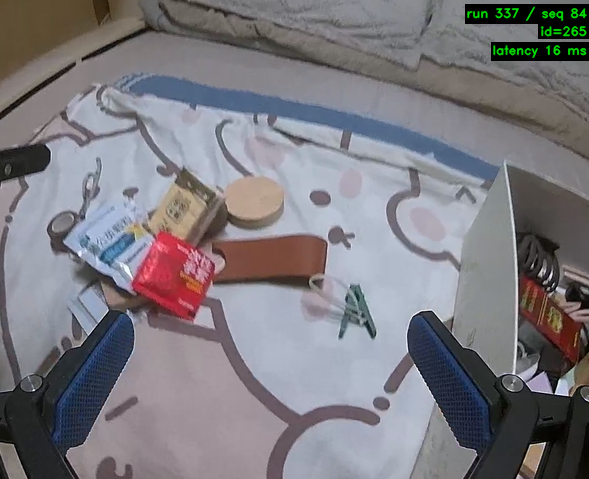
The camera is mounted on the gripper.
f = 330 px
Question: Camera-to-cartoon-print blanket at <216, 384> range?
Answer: The estimated depth of the cartoon-print blanket at <216, 384> from the camera is 22.4cm.

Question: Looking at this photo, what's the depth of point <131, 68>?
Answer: By my estimate, point <131, 68> is 55.7cm from the camera.

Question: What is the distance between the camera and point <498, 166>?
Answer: Looking through the camera, point <498, 166> is about 42.2cm away.

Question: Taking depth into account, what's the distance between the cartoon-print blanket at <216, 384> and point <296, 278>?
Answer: The Euclidean distance from the cartoon-print blanket at <216, 384> to point <296, 278> measures 11.4cm.

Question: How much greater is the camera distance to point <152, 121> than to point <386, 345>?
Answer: The front-to-back separation from point <386, 345> back to point <152, 121> is 15.4cm.

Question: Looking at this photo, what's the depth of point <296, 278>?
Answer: Point <296, 278> has a depth from the camera of 28.8cm.

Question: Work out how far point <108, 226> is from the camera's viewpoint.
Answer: Point <108, 226> sits 26.4cm from the camera.

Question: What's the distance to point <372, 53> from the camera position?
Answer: From the lens, point <372, 53> is about 57.1cm away.

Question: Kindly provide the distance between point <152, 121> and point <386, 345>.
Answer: Measured point to point, point <152, 121> and point <386, 345> are 40.0cm apart.

